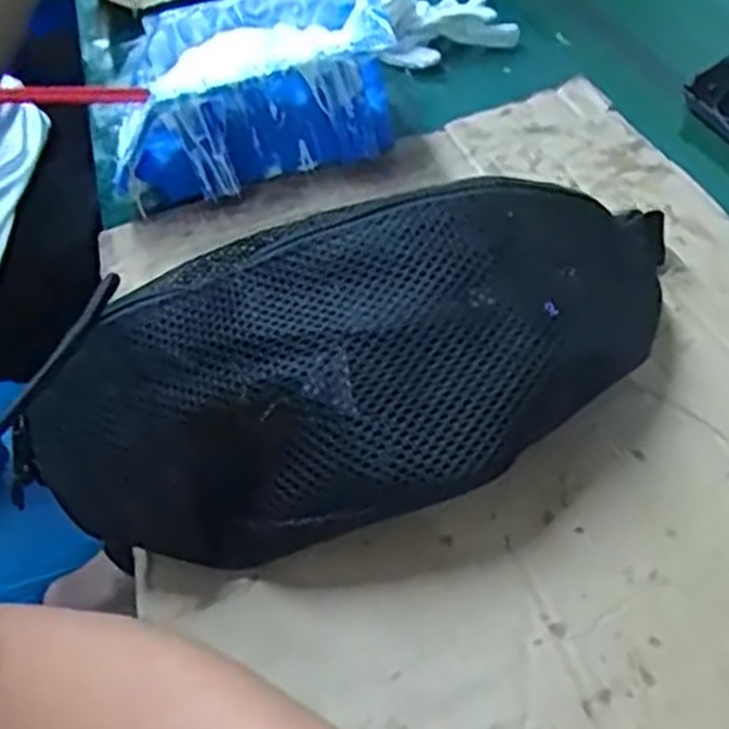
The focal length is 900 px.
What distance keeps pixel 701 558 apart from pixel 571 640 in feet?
0.195

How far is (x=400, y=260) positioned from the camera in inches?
13.52

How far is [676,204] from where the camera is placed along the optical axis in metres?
0.477

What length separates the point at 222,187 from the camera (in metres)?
0.548

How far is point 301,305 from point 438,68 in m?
0.367

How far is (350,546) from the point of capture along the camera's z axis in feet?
1.159

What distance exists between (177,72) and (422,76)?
0.574 ft

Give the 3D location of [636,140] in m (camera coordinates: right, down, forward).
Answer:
(0.161, -0.133, 0.528)

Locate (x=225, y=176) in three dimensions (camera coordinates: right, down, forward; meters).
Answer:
(-0.084, -0.115, 0.547)

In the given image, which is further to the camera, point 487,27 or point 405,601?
point 487,27

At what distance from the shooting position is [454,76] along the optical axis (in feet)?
2.119

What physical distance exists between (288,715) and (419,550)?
0.344 feet

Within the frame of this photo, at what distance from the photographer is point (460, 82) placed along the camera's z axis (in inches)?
25.25

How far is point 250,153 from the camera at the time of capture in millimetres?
544

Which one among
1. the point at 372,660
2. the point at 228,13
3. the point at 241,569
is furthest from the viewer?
the point at 228,13

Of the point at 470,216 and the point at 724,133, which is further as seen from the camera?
the point at 724,133

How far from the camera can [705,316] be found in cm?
41.7

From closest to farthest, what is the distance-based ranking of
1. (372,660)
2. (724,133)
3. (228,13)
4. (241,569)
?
(372,660) < (241,569) < (724,133) < (228,13)

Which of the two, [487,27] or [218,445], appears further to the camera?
[487,27]

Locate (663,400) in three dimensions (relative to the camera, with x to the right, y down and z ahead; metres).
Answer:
(0.128, 0.016, 0.384)

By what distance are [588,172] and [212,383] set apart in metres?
0.289

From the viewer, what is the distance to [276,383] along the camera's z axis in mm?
332
